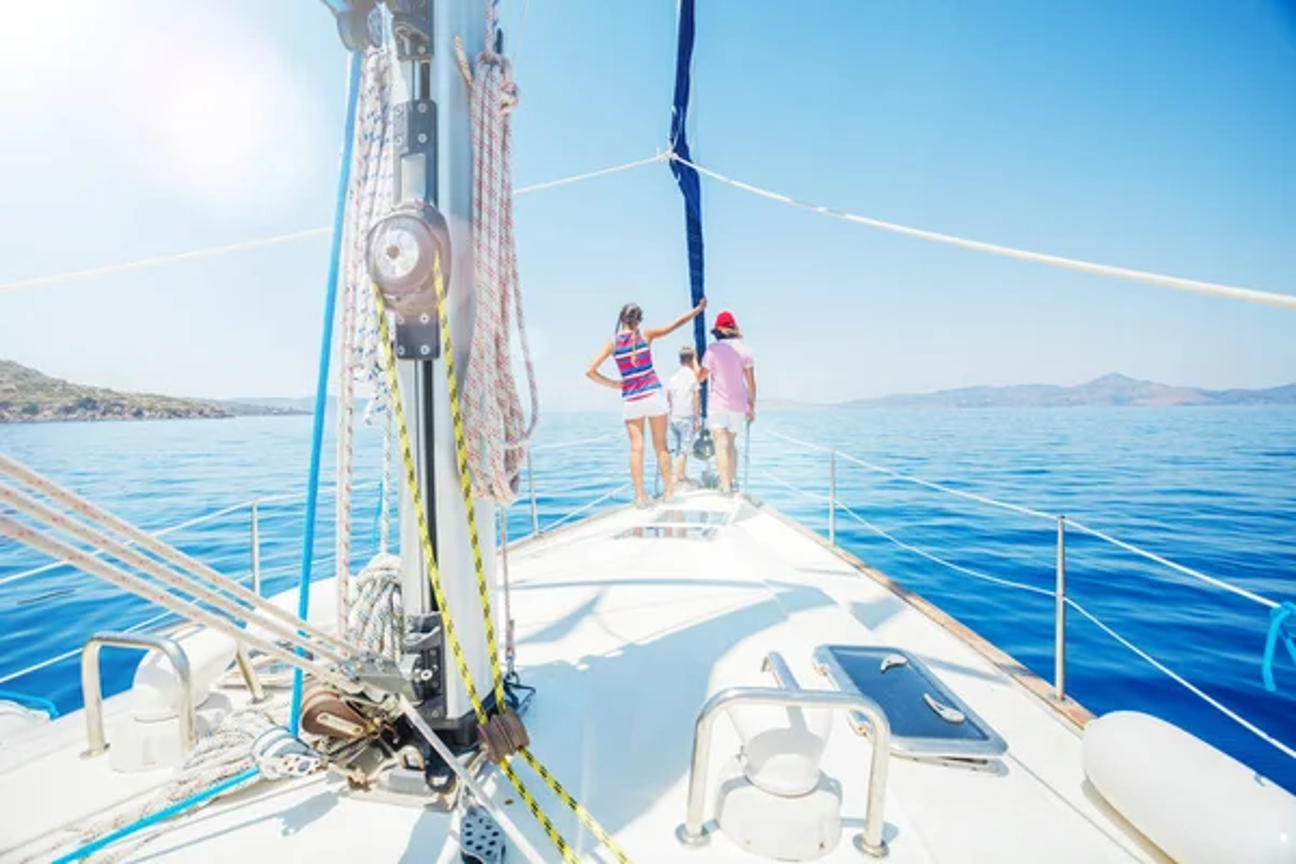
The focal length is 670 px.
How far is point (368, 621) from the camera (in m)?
1.605
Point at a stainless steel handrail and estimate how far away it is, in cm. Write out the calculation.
Position in the image: (789, 700)
Edges: (694, 746), (888, 752)
Size in pixels = sqrt((888 - 694)^2 + (752 - 746)^2) = 194 px
Actual size ≈ 37.5 cm
Distance from the camera = focal length * actual size / size in pixels = 670 * 37.5 / 194 = 129.5 cm
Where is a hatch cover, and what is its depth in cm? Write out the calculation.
Position in the image: (910, 703)
Edges: (819, 646), (994, 757)
Size in pixels = sqrt((994 - 819)^2 + (757 - 646)^2) = 207 px
Actual size ≈ 57.8 cm
Distance from the camera = focal length * actual size / size in pixels = 670 * 57.8 / 207 = 187.1 cm
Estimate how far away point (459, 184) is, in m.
1.564
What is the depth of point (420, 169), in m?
1.532
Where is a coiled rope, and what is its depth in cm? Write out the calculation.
Position in the image: (495, 290)
Edges: (491, 5), (500, 502)
Size in pixels = sqrt((500 - 491)^2 + (502 - 5)^2) = 497 px
Actual size ≈ 119.6 cm
Distance from the camera = focal length * actual size / size in pixels = 670 * 119.6 / 497 = 161.2 cm
